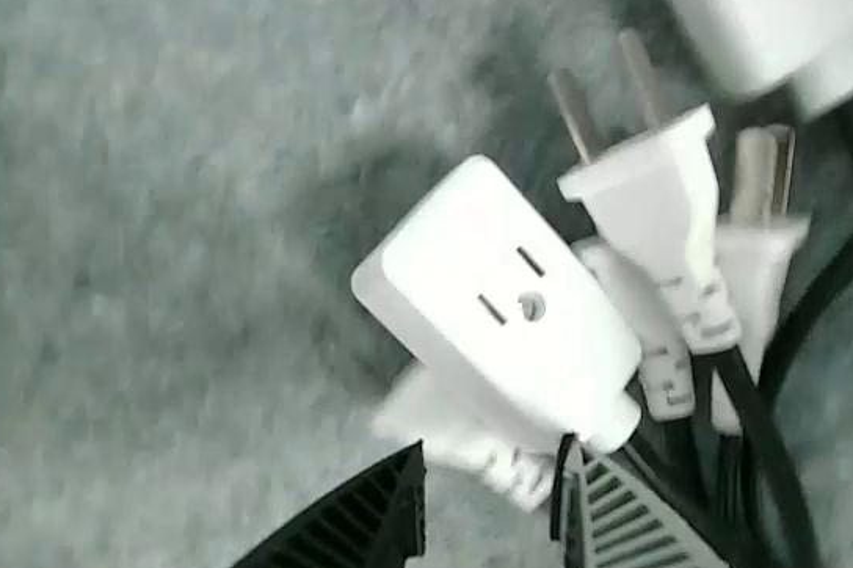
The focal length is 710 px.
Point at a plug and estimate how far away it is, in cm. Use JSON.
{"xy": [475, 283], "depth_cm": 12.1}
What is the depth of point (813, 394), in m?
0.15
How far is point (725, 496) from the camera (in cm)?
15.0
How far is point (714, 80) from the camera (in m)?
0.13
